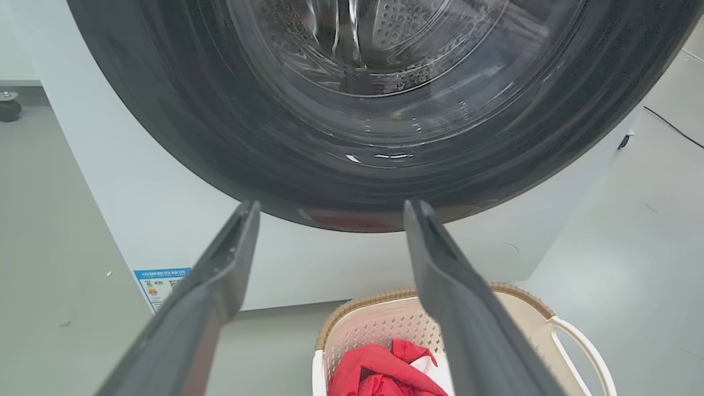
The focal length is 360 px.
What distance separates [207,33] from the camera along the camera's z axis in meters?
0.276

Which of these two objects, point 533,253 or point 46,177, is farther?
point 46,177

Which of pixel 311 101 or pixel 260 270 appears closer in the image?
pixel 311 101

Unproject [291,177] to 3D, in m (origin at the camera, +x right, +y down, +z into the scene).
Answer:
(-0.059, -0.021, 0.357)

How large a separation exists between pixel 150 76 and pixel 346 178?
0.197 meters

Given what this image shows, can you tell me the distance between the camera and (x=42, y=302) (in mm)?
538

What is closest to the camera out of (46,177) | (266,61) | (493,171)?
(266,61)

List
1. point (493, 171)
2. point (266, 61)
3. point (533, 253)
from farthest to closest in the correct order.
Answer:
point (533, 253), point (493, 171), point (266, 61)

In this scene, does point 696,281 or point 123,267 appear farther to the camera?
point 696,281

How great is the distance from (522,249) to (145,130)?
1.731 ft

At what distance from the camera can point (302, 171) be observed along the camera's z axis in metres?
0.358

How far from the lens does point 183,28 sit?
0.866 ft

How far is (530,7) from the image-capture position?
1.130 ft

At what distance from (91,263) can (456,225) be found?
61.7 centimetres

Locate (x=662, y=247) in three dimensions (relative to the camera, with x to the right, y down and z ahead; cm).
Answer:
(70.9, 11.4, 83.7)

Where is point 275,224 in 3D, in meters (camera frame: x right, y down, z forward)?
(-0.090, 0.032, 0.427)

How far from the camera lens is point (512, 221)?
50.5 cm

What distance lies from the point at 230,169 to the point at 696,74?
2.603 m

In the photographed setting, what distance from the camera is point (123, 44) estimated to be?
0.254m

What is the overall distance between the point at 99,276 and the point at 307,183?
0.474 meters

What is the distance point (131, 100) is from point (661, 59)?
475 millimetres

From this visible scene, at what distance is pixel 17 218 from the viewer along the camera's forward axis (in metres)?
0.656

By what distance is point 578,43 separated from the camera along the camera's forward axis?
0.338 metres
